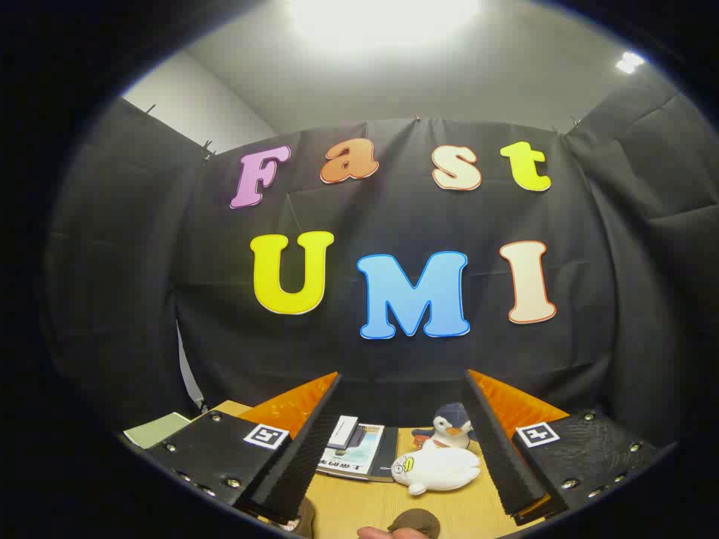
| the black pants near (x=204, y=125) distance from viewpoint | Not in this picture. |
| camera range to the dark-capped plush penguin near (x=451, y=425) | 38.3 centimeters. |
